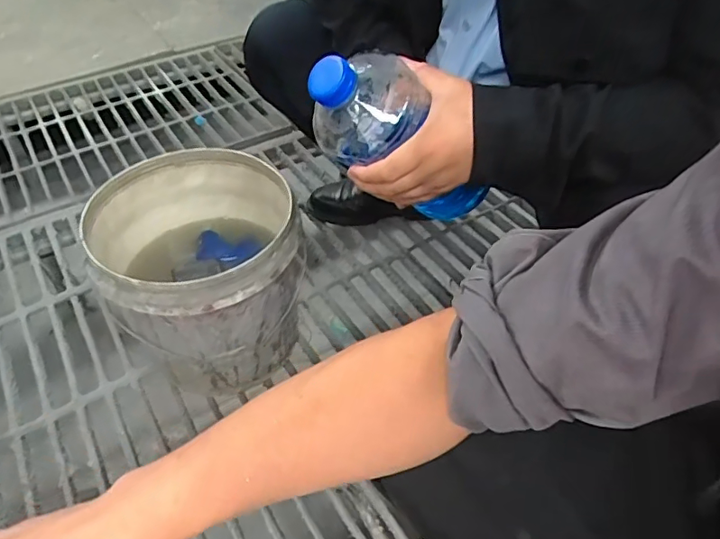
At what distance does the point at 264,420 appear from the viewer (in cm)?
32.1

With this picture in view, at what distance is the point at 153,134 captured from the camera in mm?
1335

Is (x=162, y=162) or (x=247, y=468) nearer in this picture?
(x=247, y=468)

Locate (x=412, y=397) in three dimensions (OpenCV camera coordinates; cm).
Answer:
(3.2, 7.9, 32.8)

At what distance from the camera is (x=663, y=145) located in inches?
17.89

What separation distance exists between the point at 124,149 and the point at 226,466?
1.20 meters

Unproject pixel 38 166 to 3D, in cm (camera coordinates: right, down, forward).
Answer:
(-75.5, -24.2, 125.0)

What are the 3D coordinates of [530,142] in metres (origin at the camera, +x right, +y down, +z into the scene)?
(0.147, -0.109, 0.459)

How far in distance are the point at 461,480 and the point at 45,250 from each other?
0.98 metres

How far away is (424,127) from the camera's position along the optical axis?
0.46 metres

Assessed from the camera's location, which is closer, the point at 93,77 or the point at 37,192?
the point at 37,192

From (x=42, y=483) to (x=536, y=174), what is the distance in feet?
2.37

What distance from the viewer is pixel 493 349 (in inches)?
11.84

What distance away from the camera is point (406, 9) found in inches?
23.54

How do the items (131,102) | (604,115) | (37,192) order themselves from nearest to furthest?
1. (604,115)
2. (37,192)
3. (131,102)

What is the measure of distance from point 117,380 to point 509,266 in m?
0.70

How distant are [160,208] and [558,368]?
0.66 meters

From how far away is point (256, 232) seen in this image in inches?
33.20

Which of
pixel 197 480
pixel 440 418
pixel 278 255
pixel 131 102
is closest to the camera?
pixel 197 480

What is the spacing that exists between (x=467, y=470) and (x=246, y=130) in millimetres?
1168

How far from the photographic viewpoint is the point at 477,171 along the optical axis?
0.49 metres

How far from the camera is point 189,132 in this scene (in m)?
1.33

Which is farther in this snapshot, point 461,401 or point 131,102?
point 131,102
